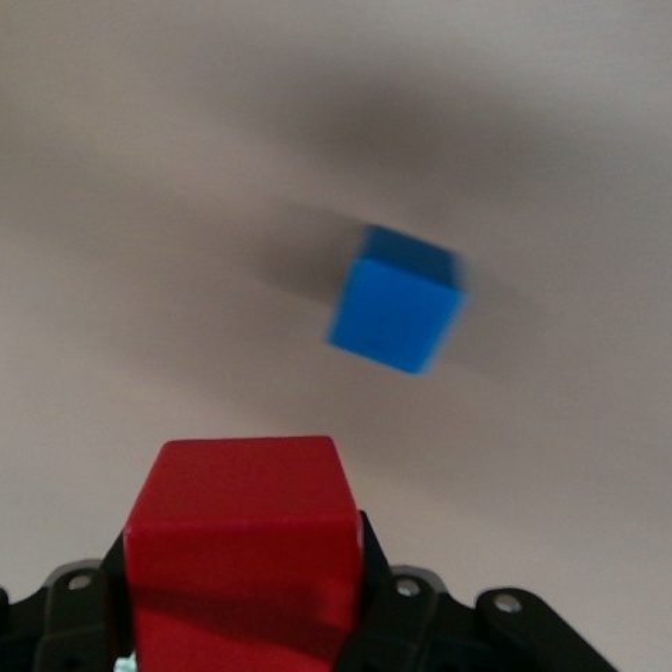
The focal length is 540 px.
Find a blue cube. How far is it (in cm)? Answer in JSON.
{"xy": [396, 301], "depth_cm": 24.7}
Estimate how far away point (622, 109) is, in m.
0.232
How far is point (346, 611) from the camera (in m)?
0.124
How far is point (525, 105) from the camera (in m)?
0.239
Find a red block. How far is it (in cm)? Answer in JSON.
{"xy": [240, 553], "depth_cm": 11.9}
